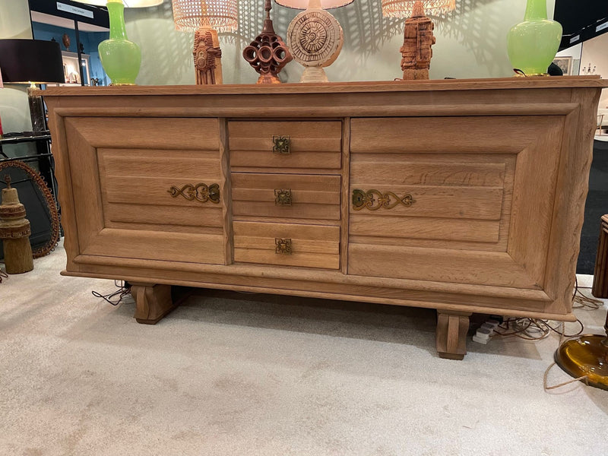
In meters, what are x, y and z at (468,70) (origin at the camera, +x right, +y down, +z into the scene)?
(0.60, -0.58, 1.64)

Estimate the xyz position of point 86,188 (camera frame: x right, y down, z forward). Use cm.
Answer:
(-71, -13, 145)

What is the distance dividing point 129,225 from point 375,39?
1.12 meters

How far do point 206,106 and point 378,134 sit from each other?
0.50 m

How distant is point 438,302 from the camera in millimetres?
1272

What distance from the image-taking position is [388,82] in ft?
3.77

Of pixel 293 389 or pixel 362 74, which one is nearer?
pixel 293 389

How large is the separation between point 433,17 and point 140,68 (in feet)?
3.97

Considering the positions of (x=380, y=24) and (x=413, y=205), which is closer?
(x=413, y=205)

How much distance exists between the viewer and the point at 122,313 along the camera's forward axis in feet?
5.41

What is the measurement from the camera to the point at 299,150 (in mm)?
1276

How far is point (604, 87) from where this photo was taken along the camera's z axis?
1039mm

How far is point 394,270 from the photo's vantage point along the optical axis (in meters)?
1.28

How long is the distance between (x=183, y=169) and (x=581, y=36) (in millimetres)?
1899

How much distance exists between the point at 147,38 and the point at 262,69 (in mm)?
695

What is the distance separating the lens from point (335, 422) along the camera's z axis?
1046 millimetres

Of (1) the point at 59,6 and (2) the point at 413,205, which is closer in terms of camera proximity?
(2) the point at 413,205

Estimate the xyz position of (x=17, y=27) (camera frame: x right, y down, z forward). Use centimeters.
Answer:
(-174, -122, 271)

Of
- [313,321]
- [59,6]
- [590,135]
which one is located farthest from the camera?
[59,6]

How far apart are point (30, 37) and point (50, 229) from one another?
1299mm

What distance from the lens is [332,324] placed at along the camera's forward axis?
154 cm

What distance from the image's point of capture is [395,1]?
4.75 feet

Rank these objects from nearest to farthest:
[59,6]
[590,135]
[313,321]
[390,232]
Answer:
[590,135], [390,232], [313,321], [59,6]
